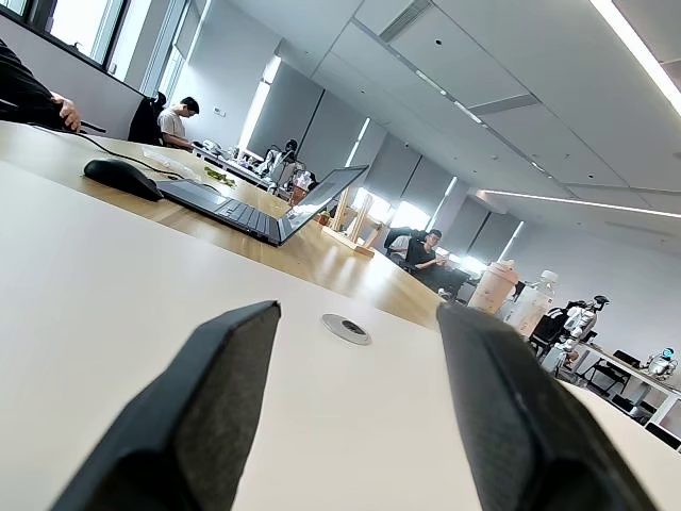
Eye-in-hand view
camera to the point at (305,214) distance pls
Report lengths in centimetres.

It's roughly 67.3 centimetres from the lens.

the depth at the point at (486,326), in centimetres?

The camera is 7.2 centimetres from the point at (486,326).

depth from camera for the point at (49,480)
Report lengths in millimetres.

The point at (49,480) sits about 91 millimetres away.

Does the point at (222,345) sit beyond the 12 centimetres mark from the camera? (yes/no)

no

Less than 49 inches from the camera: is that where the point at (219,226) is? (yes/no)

yes

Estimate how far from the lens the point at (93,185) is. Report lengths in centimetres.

41.7 centimetres or so.

